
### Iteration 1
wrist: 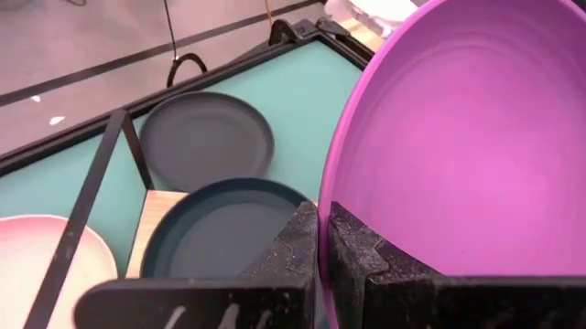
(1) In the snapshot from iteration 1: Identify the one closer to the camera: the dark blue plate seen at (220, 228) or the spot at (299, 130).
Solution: the dark blue plate seen at (220, 228)
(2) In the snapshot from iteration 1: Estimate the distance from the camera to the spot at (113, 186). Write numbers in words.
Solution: fifteen inches

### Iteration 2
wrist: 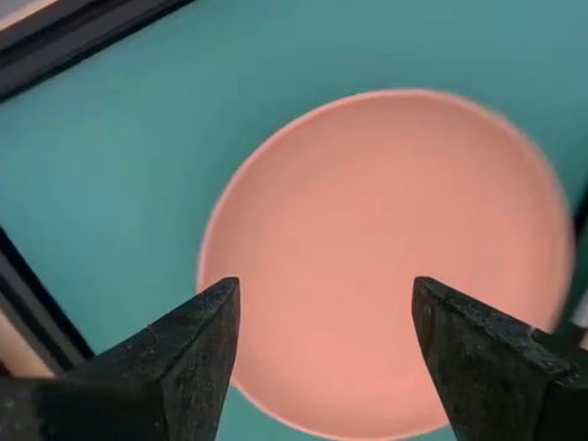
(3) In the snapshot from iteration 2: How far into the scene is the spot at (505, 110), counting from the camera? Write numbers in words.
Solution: eight inches
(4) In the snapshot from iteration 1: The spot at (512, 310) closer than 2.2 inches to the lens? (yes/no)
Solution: yes

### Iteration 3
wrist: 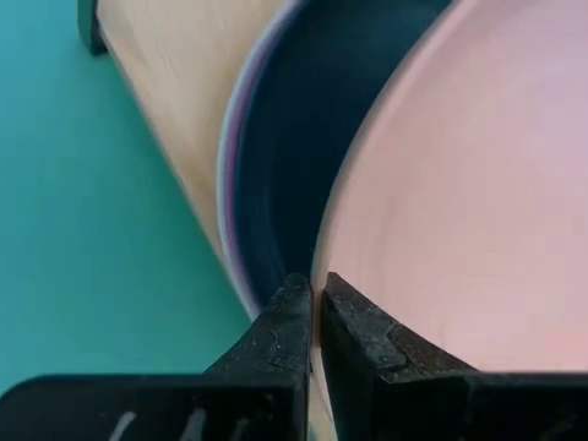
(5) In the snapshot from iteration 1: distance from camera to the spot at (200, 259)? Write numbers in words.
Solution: twelve inches
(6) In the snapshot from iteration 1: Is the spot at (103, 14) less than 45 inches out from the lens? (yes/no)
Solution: no
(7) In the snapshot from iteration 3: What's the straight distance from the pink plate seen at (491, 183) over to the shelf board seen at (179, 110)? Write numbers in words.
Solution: five inches
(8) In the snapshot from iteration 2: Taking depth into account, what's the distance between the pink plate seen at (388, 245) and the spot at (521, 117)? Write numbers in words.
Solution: four inches
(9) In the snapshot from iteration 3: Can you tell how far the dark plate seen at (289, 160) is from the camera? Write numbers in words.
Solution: six inches
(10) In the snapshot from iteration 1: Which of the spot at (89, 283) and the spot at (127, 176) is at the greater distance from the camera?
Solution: the spot at (127, 176)
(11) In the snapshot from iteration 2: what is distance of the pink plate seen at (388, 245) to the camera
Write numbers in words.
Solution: eight inches
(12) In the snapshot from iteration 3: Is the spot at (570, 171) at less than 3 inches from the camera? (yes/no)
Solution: no
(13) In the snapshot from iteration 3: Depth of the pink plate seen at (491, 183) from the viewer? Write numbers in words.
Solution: five inches
